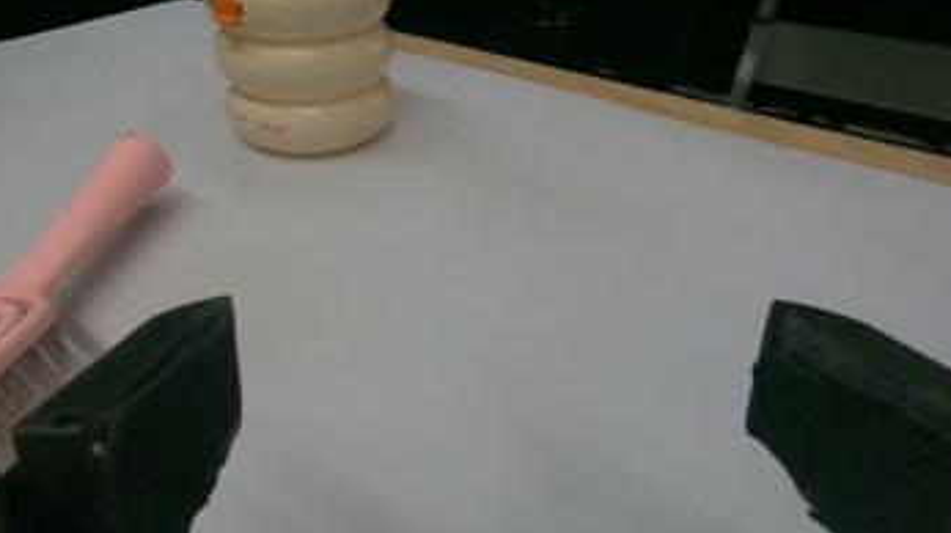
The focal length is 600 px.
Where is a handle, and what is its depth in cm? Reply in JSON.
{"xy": [127, 177], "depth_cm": 27.0}
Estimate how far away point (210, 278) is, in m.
0.261
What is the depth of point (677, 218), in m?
0.301
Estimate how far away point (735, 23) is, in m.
1.553
